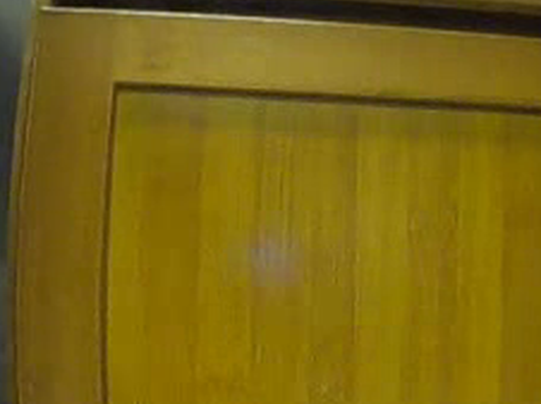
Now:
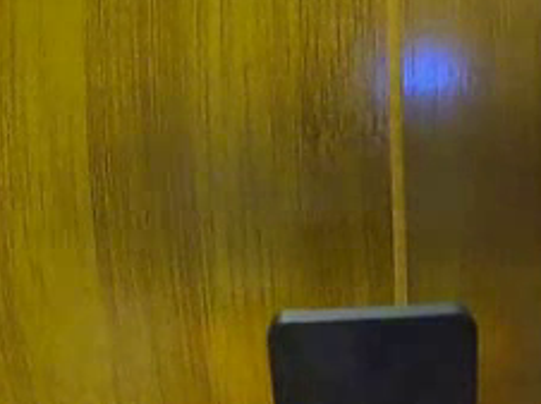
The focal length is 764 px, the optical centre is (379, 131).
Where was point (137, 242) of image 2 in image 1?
out of view
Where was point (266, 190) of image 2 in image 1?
out of view
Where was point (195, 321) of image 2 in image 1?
out of view
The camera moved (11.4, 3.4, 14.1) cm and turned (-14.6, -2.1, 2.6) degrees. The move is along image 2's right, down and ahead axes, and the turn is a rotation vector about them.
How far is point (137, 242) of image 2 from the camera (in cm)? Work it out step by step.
In image 1: out of view, so can't triangulate
Depth ≈ 13.8 cm
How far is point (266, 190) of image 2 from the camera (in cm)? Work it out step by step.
In image 1: out of view, so can't triangulate
Depth ≈ 14.0 cm
